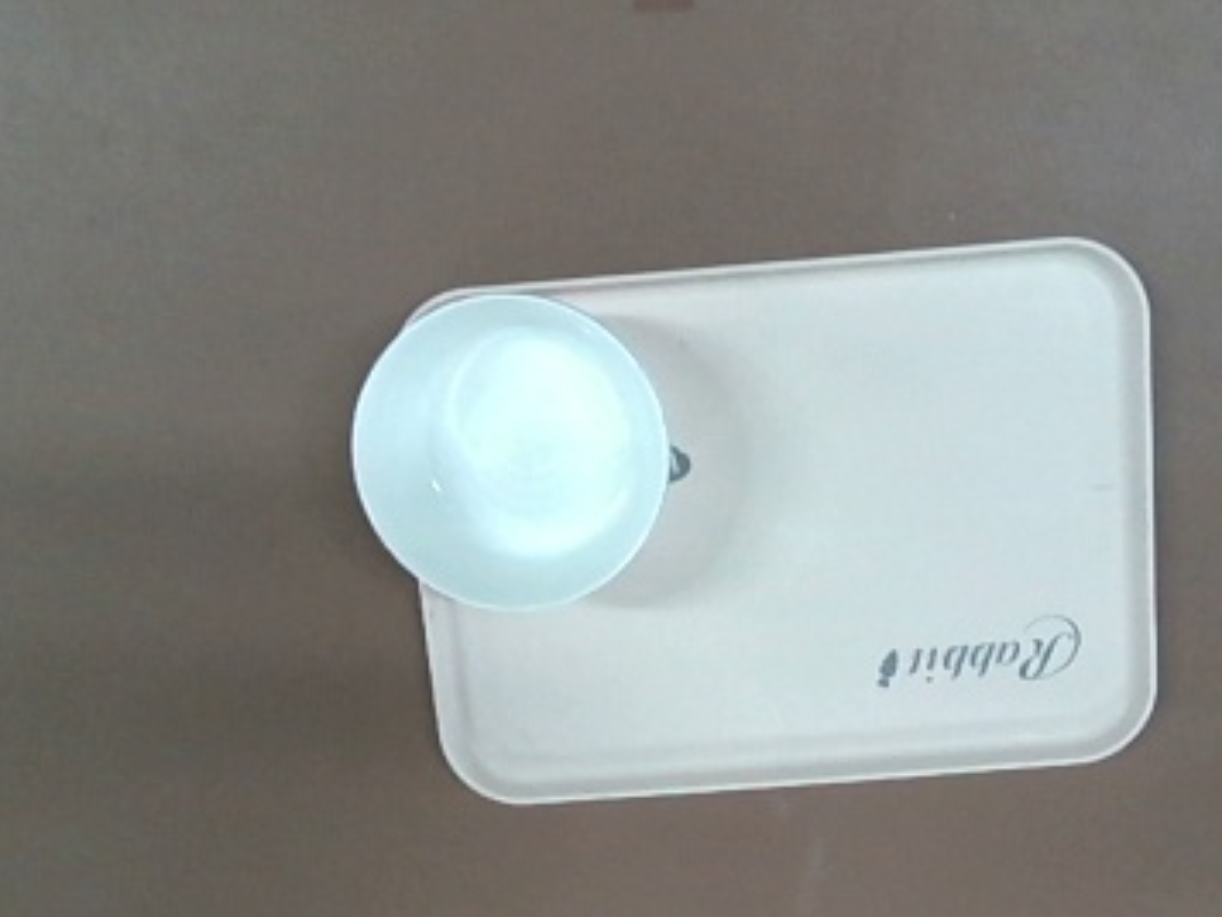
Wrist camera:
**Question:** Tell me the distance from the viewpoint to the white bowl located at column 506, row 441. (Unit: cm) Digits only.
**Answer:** 53.3

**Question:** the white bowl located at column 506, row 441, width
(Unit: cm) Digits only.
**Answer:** 11.6

